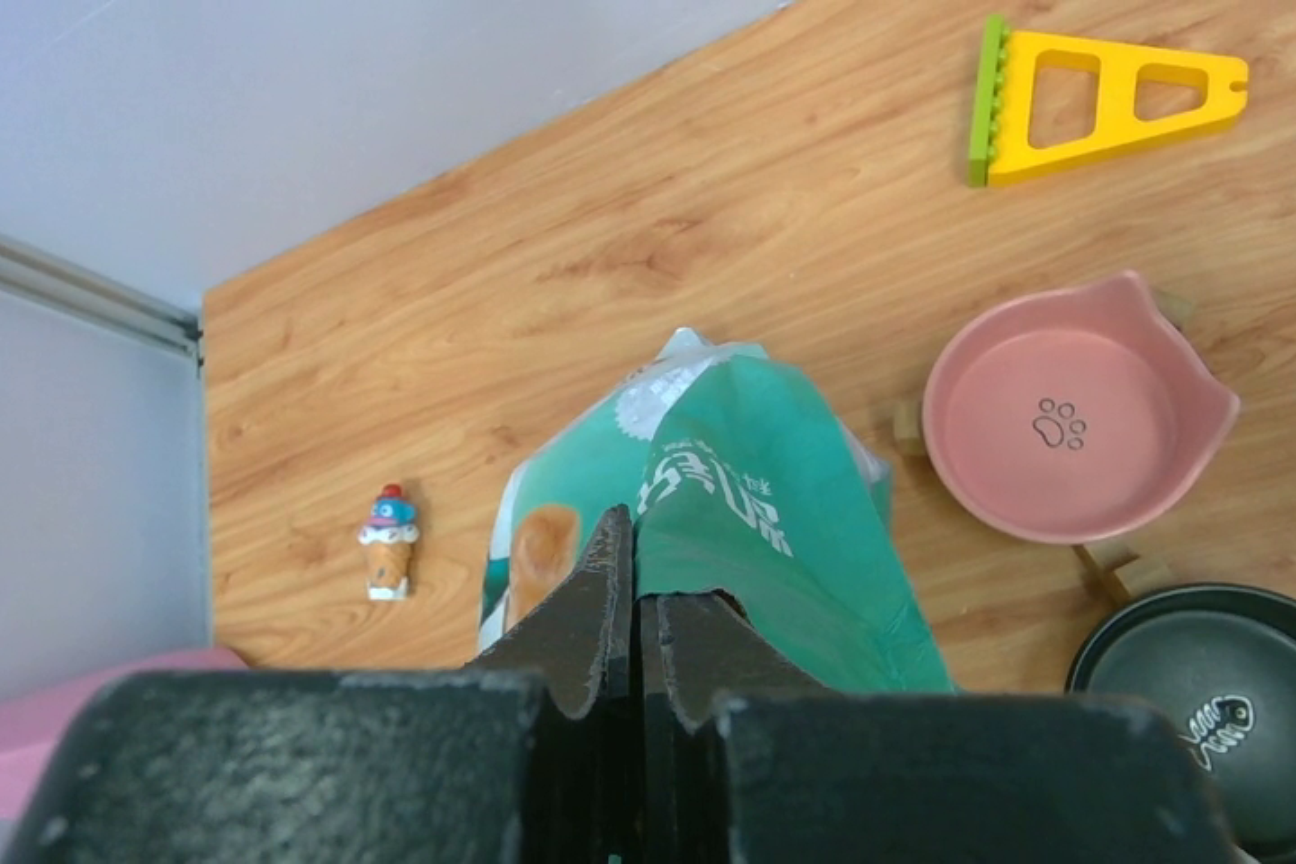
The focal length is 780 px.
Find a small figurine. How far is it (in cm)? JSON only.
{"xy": [389, 535], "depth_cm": 53.2}
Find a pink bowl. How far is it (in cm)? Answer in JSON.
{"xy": [1077, 405], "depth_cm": 39.7}
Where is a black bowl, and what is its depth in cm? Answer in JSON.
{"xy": [1257, 674], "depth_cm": 34.3}
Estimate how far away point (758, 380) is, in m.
0.201
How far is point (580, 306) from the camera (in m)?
0.554
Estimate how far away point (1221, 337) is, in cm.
40.1
